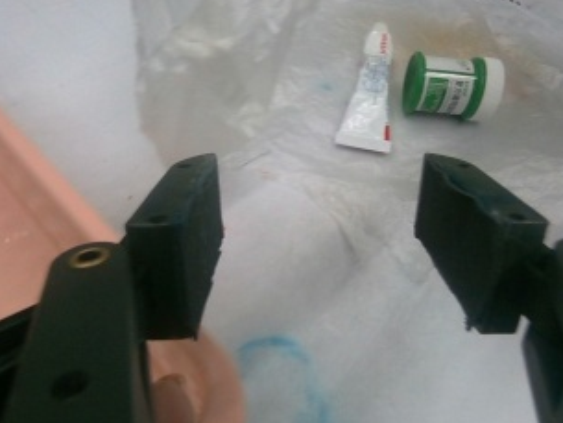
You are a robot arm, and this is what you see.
(1) What distance separates pixel <74, 130> from the camera, in mm?
Solution: Around 246 mm
(2) Distance from camera: which is greater, pixel <342, 172> or pixel <288, 93>?
Solution: Pixel <288, 93>
(3) What's the depth to the tube seen at <366, 104>, in mm?
Solution: Around 261 mm
(4) Tell me how far into the scene pixel <28, 231> sits, measured from the camera. Report lengths in mm.
Solution: Around 199 mm
(5) Estimate how far from the lens pixel <379, 181> is. Report lengths in mm.
Solution: Around 232 mm
(6) what is distance of pixel <250, 117> to the camera
Report lengths in mm.
Solution: Around 261 mm
(7) Please tell me the depth of pixel <215, 239> as seen from the camera. Report lengths in mm.
Solution: Around 103 mm
(8) Tell me how far it is between the tube seen at <366, 104> and pixel <74, 130>. Report lengths in mm.
Solution: Around 182 mm
